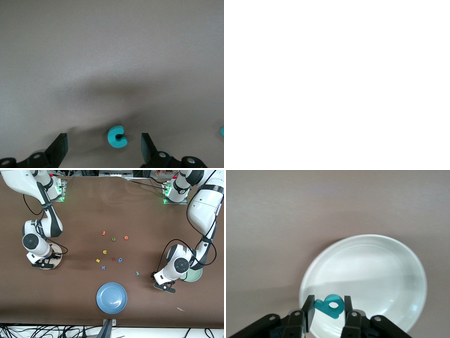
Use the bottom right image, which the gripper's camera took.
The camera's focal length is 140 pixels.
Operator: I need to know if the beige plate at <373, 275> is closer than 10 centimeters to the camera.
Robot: nope
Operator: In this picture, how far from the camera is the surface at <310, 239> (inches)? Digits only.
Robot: 8.2
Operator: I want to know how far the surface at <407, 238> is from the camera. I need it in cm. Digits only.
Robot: 22.2
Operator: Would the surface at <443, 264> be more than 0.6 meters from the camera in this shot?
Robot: nope
